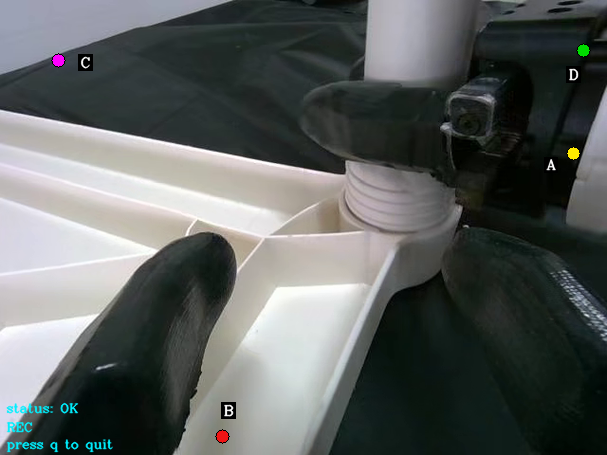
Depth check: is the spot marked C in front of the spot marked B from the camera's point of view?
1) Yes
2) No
2)
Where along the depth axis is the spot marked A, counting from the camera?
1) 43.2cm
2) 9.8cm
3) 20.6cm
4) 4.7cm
2)
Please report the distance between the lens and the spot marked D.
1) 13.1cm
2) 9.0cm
2)
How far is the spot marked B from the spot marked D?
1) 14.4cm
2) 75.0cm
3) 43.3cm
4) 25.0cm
1)
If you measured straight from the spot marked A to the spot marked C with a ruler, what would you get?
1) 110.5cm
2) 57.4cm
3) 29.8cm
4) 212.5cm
2)
